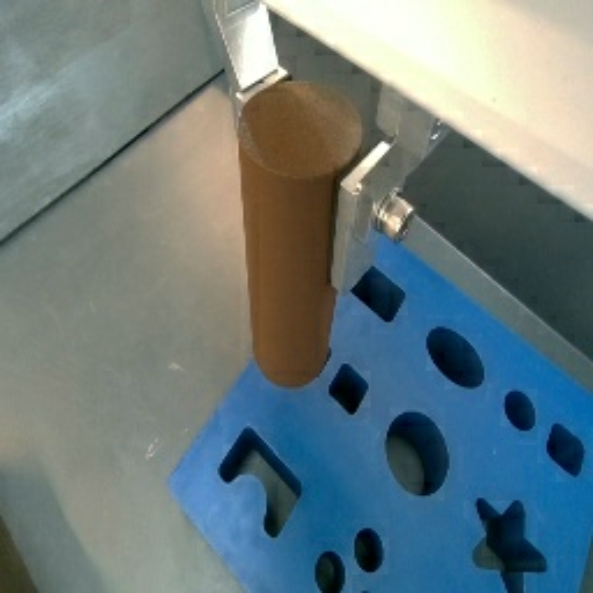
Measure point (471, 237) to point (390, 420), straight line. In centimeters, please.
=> Approximately 19.0cm.
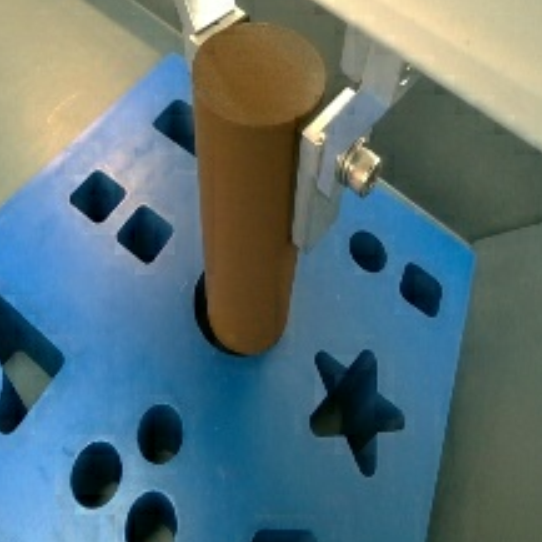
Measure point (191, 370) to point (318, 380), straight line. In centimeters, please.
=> Approximately 5.9cm.
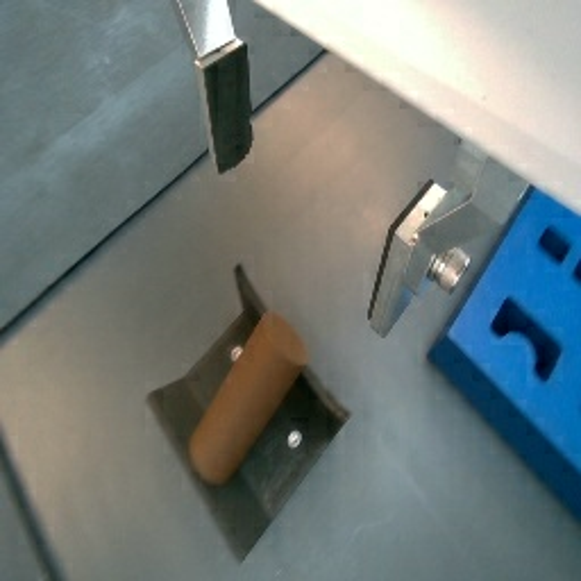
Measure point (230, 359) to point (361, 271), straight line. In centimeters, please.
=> Approximately 14.6cm.
